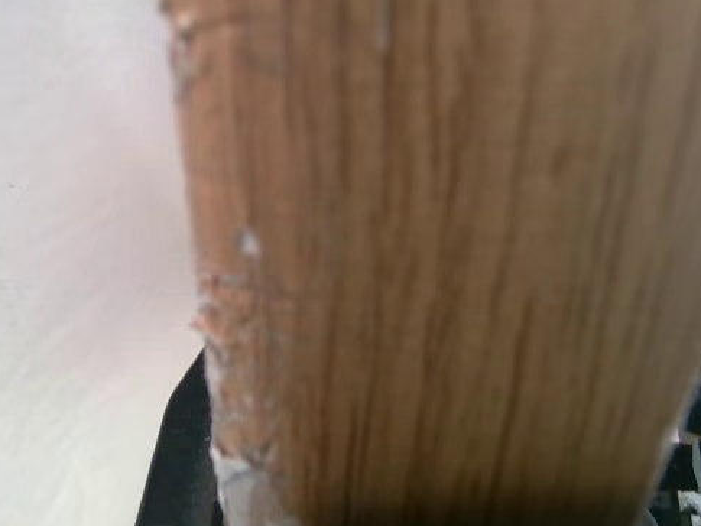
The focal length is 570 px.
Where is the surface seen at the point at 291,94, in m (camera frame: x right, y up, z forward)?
(-0.004, 0.013, 0.043)

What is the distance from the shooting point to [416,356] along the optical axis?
0.170ft

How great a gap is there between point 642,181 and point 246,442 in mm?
43

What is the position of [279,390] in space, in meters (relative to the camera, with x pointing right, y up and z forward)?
(-0.007, -0.012, 0.053)

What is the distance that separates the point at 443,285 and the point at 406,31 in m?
0.02

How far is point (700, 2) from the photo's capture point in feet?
0.14

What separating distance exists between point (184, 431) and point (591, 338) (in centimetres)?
4.8

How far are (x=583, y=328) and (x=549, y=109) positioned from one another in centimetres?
2.0

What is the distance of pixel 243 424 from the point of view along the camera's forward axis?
0.187ft

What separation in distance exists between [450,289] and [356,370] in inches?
0.44

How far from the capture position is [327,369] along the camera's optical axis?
0.05 m

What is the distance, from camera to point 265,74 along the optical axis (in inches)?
1.66

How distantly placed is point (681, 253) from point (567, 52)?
0.02 metres

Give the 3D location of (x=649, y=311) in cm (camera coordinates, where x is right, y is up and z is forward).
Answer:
(2.6, -0.4, 5.1)

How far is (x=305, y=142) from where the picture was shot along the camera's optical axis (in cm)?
4.4

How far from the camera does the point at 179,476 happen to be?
0.07m

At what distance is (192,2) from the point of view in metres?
0.04

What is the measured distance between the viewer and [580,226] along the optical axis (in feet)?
0.16
